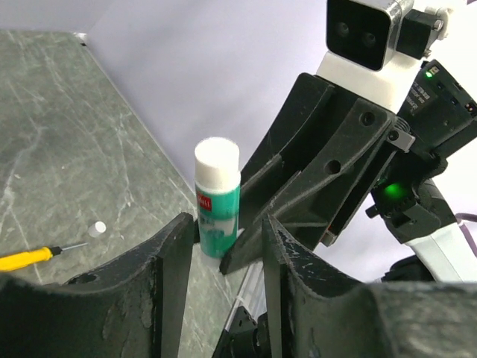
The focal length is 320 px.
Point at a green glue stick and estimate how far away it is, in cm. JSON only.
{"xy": [218, 177], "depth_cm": 11.7}
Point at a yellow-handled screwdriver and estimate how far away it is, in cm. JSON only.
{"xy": [19, 260], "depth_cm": 40.3}
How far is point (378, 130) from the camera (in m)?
0.17
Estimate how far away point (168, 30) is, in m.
0.73
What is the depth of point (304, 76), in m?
0.19
